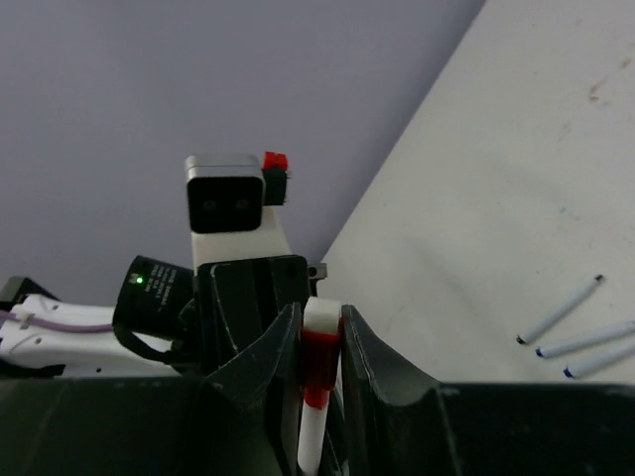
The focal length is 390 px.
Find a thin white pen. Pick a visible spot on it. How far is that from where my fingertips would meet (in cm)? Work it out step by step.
Where the fingertips would meet: at (321, 291), depth ≈ 14.9 cm
Thin white pen: at (548, 322), depth ≈ 33.3 cm
Forward = object depth − fingertip depth = 33.3 − 14.9 = 18.4 cm
Right of the fingertips ≈ 19.3 cm
Down from the fingertips ≈ 5.0 cm
Straight-line distance = √(forward² + right² + down²) = √(18.4² + 19.3² + 5.0²) = 27.1 cm
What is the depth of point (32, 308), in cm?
37.6
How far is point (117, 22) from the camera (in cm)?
53.0
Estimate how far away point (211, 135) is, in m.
0.64
